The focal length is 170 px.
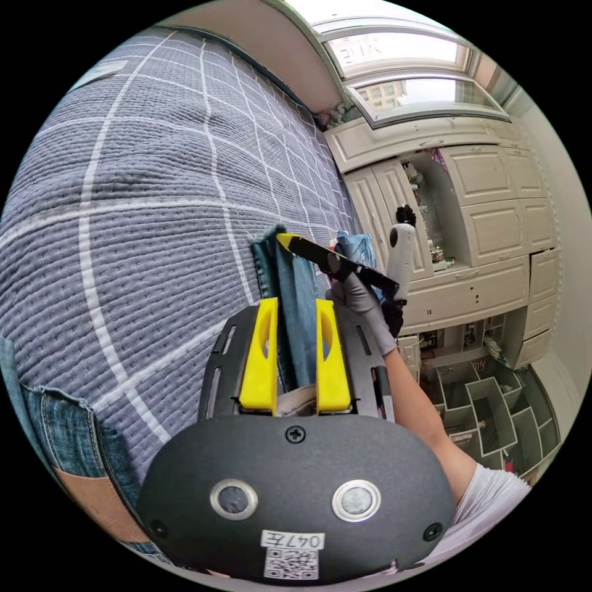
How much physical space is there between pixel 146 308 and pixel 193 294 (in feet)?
0.293

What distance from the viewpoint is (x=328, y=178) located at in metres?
1.498

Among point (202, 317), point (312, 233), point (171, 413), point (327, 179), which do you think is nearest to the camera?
point (171, 413)

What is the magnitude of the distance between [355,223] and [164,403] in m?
2.404

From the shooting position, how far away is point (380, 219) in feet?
6.197

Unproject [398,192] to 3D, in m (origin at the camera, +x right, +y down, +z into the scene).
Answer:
(1.232, -1.321, 1.670)

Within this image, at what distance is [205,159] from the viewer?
307 millimetres

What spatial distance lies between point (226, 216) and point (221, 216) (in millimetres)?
17

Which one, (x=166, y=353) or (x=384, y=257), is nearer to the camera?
(x=166, y=353)

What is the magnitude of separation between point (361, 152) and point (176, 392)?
2.611m

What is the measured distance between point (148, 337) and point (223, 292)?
0.171 m

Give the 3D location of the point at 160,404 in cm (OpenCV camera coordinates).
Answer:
(-20.7, 15.8, 18.4)

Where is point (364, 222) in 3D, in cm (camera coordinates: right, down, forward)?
(84.9, -98.9, 198.6)

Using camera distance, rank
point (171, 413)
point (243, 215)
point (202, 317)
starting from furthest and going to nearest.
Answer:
1. point (243, 215)
2. point (202, 317)
3. point (171, 413)

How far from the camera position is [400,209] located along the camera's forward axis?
1.697 metres

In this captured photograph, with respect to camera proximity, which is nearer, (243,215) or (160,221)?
(160,221)

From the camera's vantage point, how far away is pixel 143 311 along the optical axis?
197 mm

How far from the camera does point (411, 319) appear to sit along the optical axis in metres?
2.120

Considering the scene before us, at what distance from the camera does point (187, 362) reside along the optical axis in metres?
0.244

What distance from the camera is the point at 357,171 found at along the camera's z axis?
177.7 cm

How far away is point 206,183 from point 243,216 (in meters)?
0.130

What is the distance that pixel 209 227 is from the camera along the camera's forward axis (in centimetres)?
32.0
